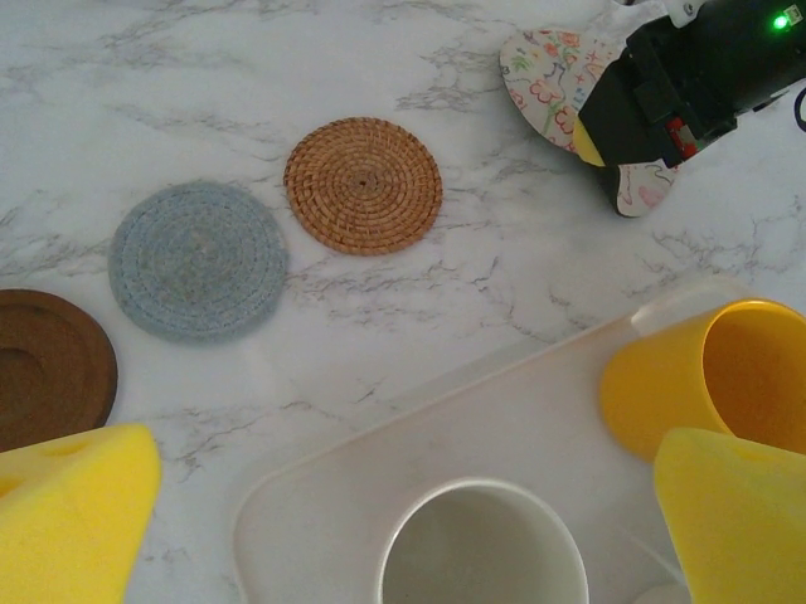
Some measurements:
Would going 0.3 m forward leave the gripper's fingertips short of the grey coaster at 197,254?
no
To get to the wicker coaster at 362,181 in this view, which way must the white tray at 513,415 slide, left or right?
left
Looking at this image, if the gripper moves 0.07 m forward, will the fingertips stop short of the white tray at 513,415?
yes
